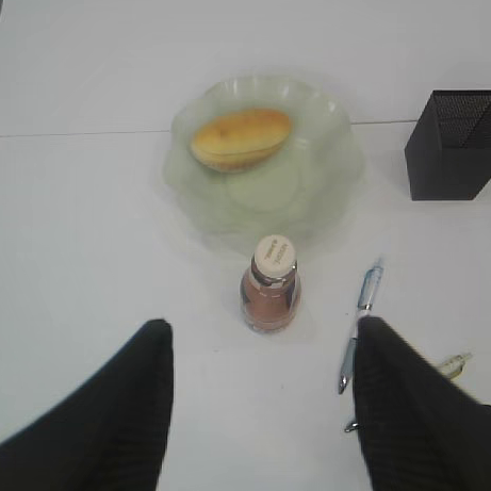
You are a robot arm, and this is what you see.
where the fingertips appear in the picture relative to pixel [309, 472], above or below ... Above.
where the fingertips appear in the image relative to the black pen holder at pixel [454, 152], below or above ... Below.
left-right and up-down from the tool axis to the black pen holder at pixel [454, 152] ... Right: 7 inches, down: 2 inches.
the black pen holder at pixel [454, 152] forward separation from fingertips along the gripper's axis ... 16 inches.
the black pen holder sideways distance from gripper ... Right: 7 inches.
